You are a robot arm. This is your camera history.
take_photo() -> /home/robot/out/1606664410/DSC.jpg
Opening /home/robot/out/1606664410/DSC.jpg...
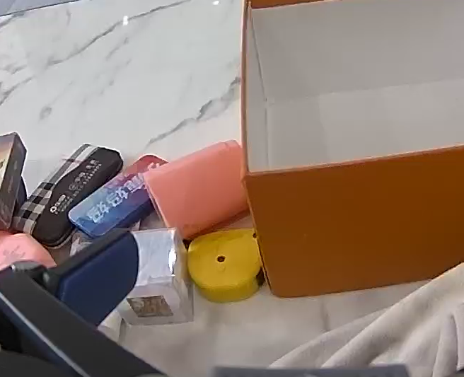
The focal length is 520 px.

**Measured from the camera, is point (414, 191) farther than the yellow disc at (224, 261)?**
no

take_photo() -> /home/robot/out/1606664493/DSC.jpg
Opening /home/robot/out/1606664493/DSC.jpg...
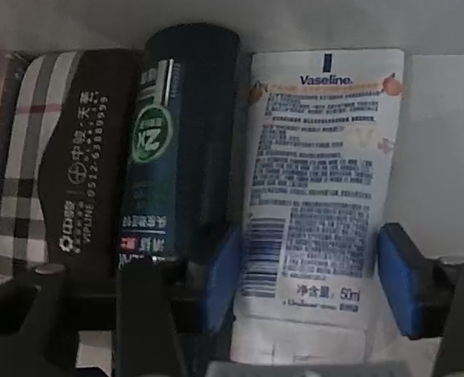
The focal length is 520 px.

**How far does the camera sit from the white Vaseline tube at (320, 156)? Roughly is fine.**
17 cm

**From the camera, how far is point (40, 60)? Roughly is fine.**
22 cm

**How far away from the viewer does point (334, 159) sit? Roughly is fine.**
17 cm

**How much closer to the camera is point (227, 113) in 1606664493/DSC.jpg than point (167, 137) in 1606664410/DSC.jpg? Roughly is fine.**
31 cm

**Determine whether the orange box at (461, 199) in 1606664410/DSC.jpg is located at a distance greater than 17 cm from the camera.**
yes

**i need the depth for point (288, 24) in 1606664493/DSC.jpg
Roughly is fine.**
17 cm

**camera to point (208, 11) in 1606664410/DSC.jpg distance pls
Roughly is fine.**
65 cm

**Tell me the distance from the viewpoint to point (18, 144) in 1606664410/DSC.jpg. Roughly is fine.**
44 cm

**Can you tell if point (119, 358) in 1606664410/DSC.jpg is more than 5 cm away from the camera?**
yes

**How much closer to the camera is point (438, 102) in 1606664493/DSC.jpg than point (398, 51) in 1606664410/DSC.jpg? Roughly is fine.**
28 cm

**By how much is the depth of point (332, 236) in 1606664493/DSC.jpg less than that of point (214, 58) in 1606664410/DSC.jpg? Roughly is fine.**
41 cm

